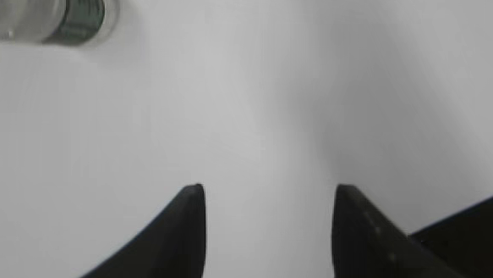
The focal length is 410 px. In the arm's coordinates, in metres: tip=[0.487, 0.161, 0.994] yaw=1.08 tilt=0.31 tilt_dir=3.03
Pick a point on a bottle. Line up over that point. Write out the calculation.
Bottle: at (41, 3)
Spot straight below the gripper: (295, 127)
Offset right in the picture ≈ -0.146 m
Offset up in the picture ≈ 0.082 m
Picture right, in the arm's axes = (cos(yaw), sin(yaw)) = (cos(1.08), sin(1.08)) = (0.471, 0.882)
Picture up, in the arm's axes = (-sin(yaw), cos(yaw)) = (-0.882, 0.471)
Move = offset right × picture right + offset up × picture up = -0.146 × (0.471, 0.882) + 0.082 × (-0.882, 0.471) = (-0.141, -0.090) m
New position = tip + move = (0.487, 0.161) + (-0.141, -0.090) = (0.346, 0.071) m
Distance to move = √((-0.141)² + (-0.090)²) = 0.167 m
Lined up before moving (within 0.02 m)? 0.167 ≥ 0.02, so no
